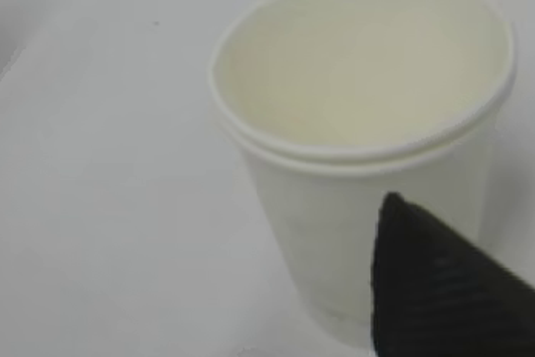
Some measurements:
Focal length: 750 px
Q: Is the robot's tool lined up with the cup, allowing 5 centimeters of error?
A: No.
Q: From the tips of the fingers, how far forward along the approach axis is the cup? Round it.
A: 11 centimeters.
